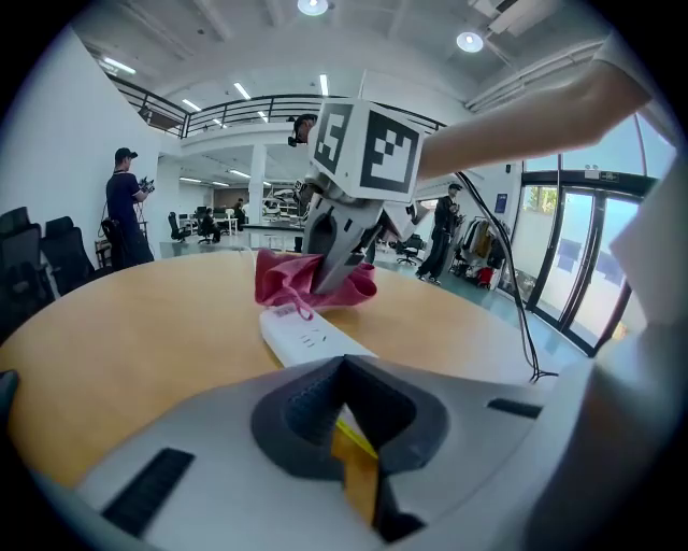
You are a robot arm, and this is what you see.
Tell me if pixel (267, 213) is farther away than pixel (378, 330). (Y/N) Y
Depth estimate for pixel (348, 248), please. Around 6 in
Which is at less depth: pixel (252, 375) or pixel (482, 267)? Pixel (252, 375)
